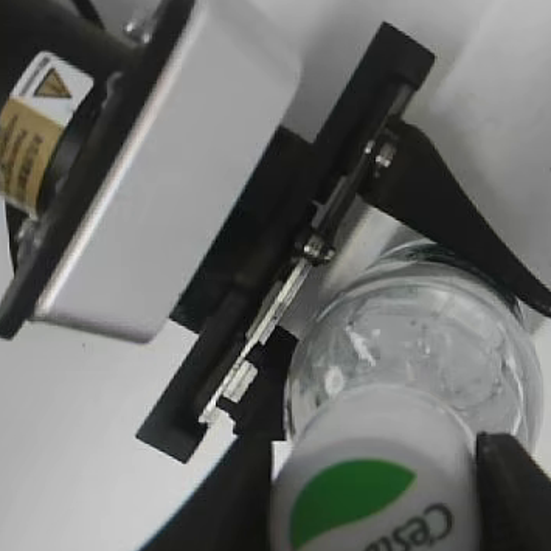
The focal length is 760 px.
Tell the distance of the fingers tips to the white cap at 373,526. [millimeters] It's 16 mm.
